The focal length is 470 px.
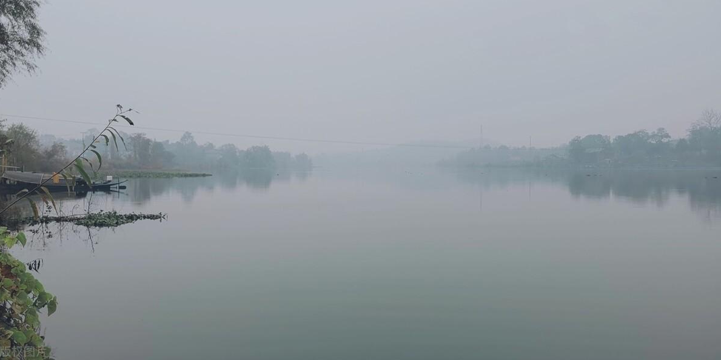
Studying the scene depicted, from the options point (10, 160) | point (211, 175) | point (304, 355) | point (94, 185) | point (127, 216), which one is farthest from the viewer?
point (211, 175)

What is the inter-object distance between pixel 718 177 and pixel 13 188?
75.3 m

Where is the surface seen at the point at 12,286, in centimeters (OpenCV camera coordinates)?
(-279, 86, 380)

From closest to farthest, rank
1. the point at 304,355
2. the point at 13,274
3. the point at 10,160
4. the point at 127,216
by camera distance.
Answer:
the point at 13,274 → the point at 304,355 → the point at 127,216 → the point at 10,160

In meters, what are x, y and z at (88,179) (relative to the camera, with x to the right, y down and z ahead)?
(-2.13, -0.01, 3.72)

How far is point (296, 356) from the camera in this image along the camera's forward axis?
6.02m

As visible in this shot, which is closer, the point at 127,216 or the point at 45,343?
the point at 45,343

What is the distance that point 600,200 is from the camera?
92.6 feet

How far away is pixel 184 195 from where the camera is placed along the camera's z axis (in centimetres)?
3365

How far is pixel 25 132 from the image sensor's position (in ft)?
139

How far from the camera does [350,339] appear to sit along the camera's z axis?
21.4ft

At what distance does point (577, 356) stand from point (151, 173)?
7130cm

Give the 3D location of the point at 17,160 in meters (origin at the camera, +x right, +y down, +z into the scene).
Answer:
(-26.12, -1.46, 36.14)

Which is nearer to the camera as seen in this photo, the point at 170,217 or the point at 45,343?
the point at 45,343

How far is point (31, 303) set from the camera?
12.8ft

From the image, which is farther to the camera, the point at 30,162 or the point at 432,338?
the point at 30,162

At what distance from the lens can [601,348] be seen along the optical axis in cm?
622

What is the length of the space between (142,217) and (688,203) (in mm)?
27564

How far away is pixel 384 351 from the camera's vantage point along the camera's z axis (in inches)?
240

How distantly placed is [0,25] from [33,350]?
16936 millimetres

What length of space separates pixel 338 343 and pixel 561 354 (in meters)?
2.88

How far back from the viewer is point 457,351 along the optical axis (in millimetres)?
6130

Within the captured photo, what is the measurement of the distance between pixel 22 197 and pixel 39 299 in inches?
36.0
